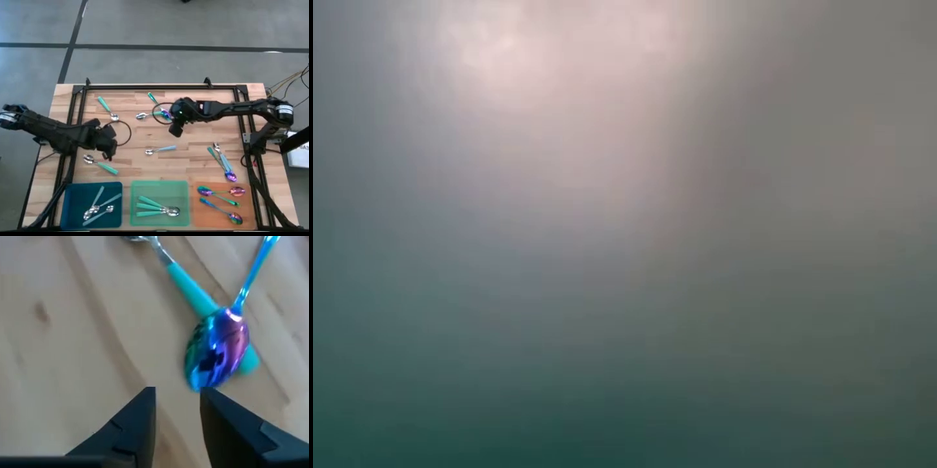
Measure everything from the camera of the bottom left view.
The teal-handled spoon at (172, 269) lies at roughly 9 in from the camera.
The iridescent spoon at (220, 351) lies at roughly 8 in from the camera.
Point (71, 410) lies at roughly 8 in from the camera.
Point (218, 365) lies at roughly 8 in from the camera.
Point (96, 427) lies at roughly 8 in from the camera.
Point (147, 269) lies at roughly 9 in from the camera.
